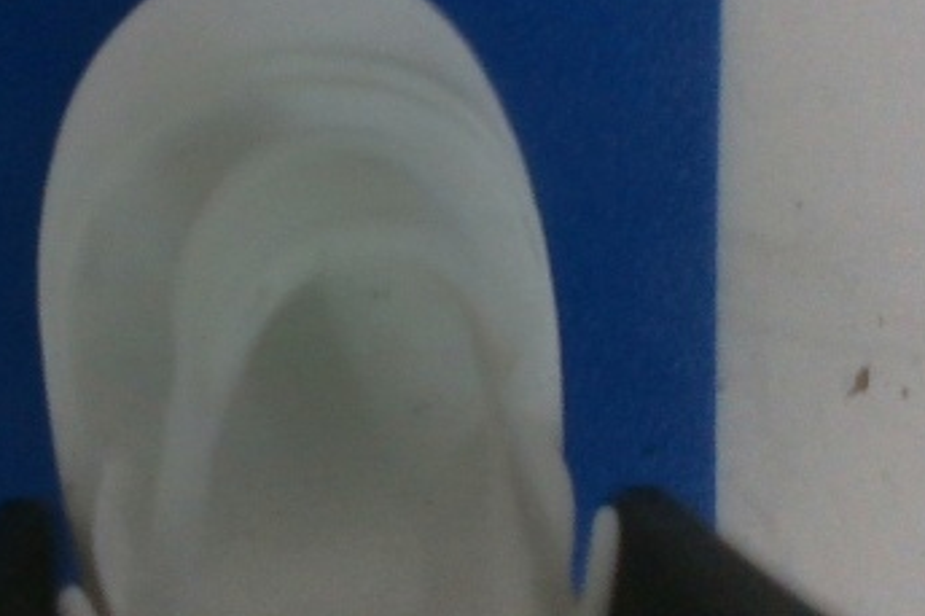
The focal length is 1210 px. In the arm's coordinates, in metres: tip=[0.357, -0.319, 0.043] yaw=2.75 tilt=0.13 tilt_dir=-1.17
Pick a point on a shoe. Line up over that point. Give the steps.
Shoe: pixel (315, 313)
Going straight down, the gripper lands at: (339, 577)
Error right in the image ≈ -0.002 m
Error up in the image ≈ 0.025 m
Image right, in the arm's axes = (cos(yaw), sin(yaw)) = (cos(2.75), sin(2.75)) = (-0.924, 0.382)
Image up, in the arm's axes = (-sin(yaw), cos(yaw)) = (-0.382, -0.924)
Move = error right * image right + error up * image up = -0.002 * (-0.924, 0.382) + 0.025 * (-0.382, -0.924) = (-0.008, -0.024) m
Goal = tip + move = (0.357, -0.319) + (-0.008, -0.024) = (0.349, -0.343) m
Distance to move = sqrt((-0.008)^2 + (-0.024)^2) = 0.025 m
Already lined up (within 0.02 m)? 0.025 >= 0.02, so no
